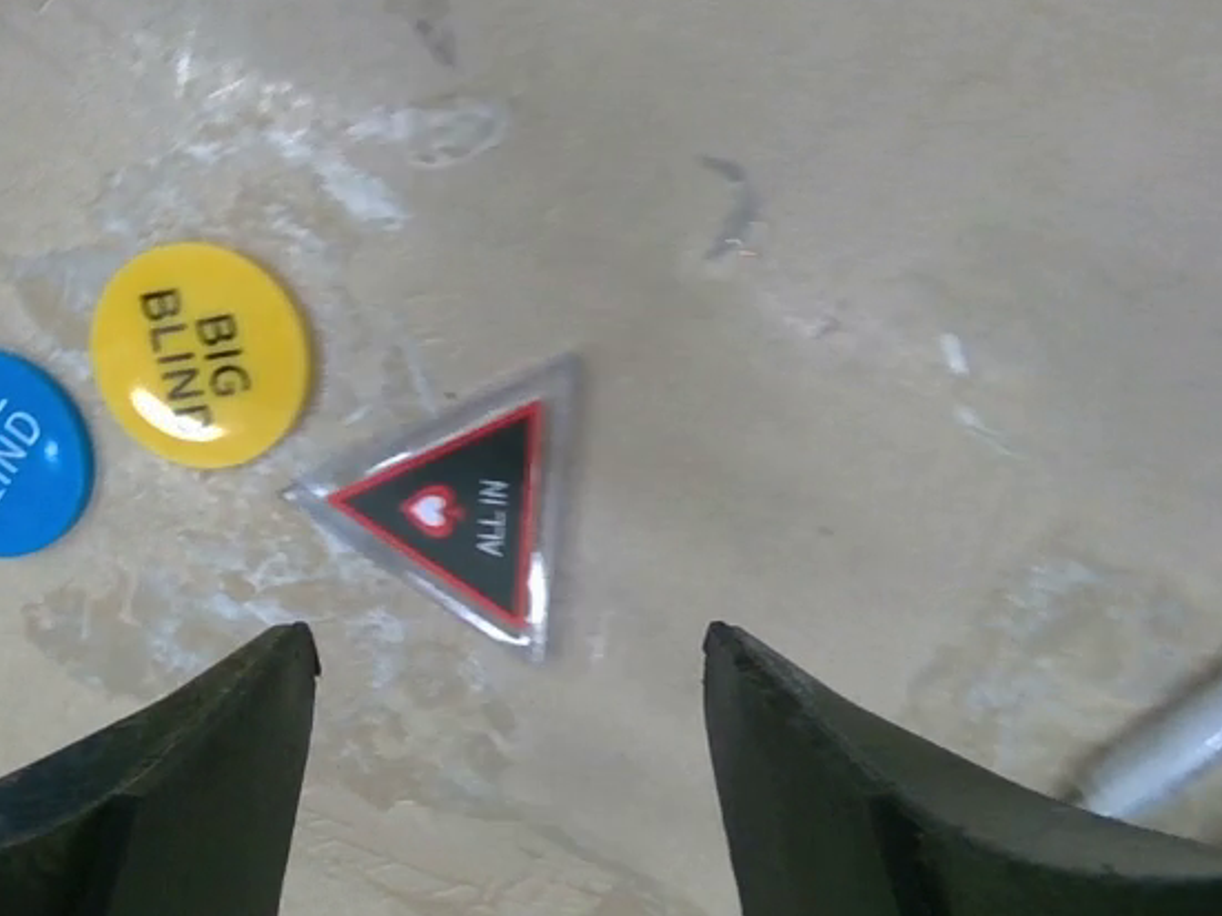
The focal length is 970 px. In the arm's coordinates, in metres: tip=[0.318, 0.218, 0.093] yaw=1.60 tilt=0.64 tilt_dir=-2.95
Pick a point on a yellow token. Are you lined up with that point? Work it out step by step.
Yellow token: pixel (200, 355)
Going straight down, the gripper lands at: (540, 591)
Error right in the picture ≈ -0.076 m
Error up in the picture ≈ 0.052 m
Picture right, in the arm's axes = (cos(yaw), sin(yaw)) = (cos(1.60), sin(1.60)) = (-0.029, 1.000)
Picture up, in the arm's axes = (-sin(yaw), cos(yaw)) = (-1.000, -0.029)
Move = error right · picture right + error up · picture up = -0.076 · (-0.029, 1.000) + 0.052 · (-1.000, -0.029) = (-0.050, -0.078) m
Target = tip + move = (0.318, 0.218) + (-0.050, -0.078) = (0.268, 0.140) m
Length of the move = √((-0.050)² + (-0.078)²) = 0.093 m
Lined up (within 0.02 m)? 0.093 ≥ 0.02, so no
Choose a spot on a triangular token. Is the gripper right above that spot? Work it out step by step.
Triangular token: pixel (462, 513)
Going straight down, the gripper lands at: (540, 591)
Error right in the picture ≈ -0.017 m
Error up in the picture ≈ 0.019 m
Picture right, in the arm's axes = (cos(yaw), sin(yaw)) = (cos(1.60), sin(1.60)) = (-0.029, 1.000)
Picture up, in the arm's axes = (-sin(yaw), cos(yaw)) = (-1.000, -0.029)
Move = error right · picture right + error up · picture up = -0.017 · (-0.029, 1.000) + 0.019 · (-1.000, -0.029) = (-0.019, -0.018) m
Target = tip + move = (0.318, 0.218) + (-0.019, -0.018) = (0.299, 0.200) m
Length of the move = √((-0.019)² + (-0.018)²) = 0.026 m
Lined up (within 0.02 m)? 0.026 ≥ 0.02, so no
